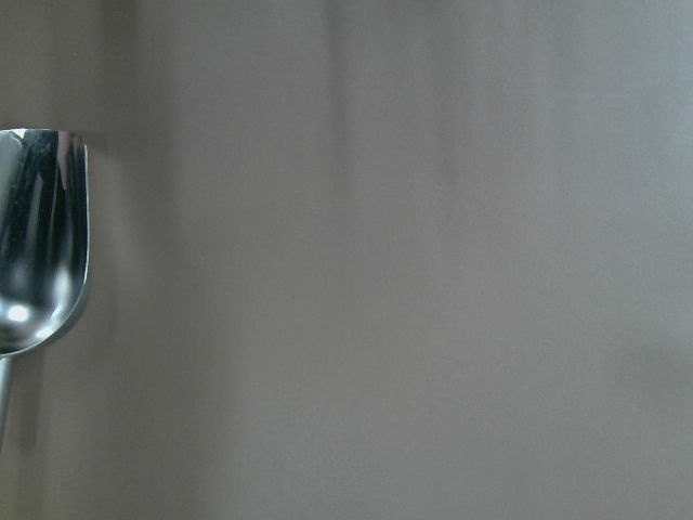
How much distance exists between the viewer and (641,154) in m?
0.347

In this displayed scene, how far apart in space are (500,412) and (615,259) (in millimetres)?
132

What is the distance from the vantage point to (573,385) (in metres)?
0.345

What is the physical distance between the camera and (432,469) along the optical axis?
0.342 metres

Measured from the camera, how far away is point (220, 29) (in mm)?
338

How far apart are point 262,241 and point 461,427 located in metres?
0.186

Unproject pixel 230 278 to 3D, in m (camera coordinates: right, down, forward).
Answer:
(-0.080, 0.014, 0.338)

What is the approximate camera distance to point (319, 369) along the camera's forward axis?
0.340 m

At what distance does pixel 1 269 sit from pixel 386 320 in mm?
243

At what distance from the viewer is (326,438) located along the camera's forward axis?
34.0cm

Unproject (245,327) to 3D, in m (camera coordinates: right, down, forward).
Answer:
(-0.069, 0.047, 0.339)

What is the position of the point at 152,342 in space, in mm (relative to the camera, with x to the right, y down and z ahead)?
(-132, 57, 337)

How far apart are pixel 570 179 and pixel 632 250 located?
66 mm

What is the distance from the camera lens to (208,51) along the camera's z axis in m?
0.338

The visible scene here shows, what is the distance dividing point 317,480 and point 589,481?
187 mm

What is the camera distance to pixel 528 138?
0.344 metres

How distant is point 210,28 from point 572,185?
0.269 m

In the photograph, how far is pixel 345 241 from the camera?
34.1 centimetres
